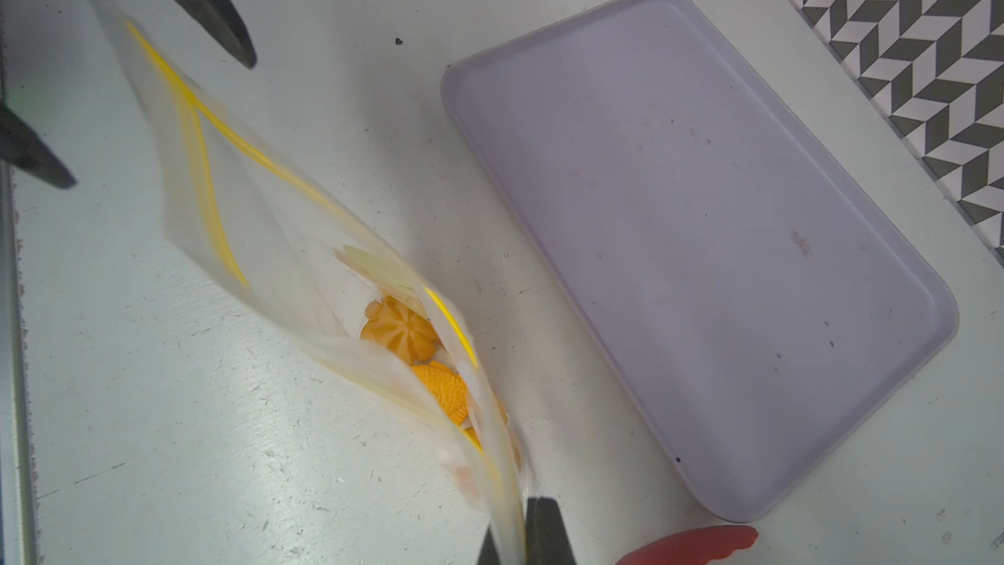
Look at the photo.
The distance of the table at pixel <212, 482> from the tray at pixel <702, 237> is about 374 millimeters.
Measured along its longest side, the tray at pixel <702, 237> is about 402 millimeters.
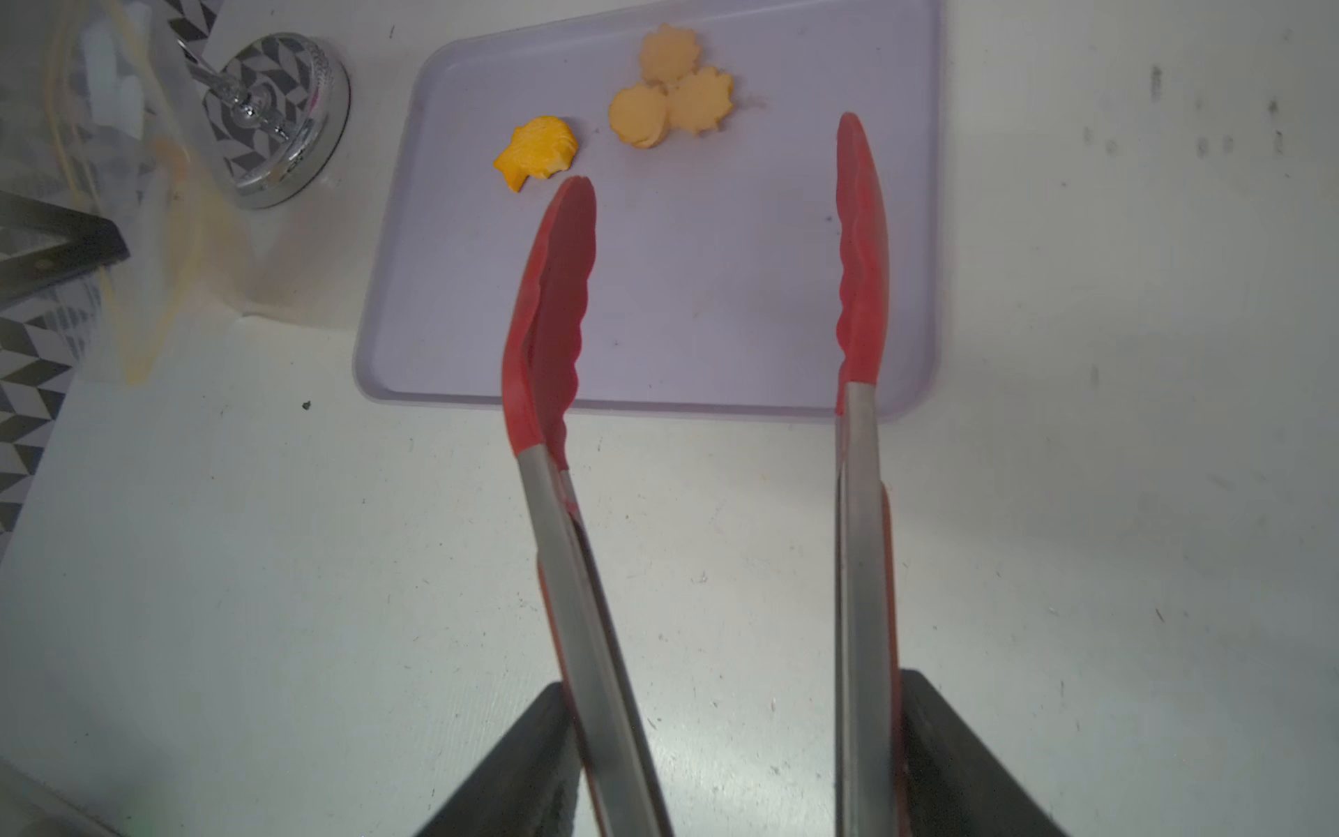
The distance of the fish at pixel <536, 151> from the rounds at pixel <674, 99> is about 97 millimeters.
Measured along its longest side, the fish at pixel <536, 151> is about 56 millimeters.
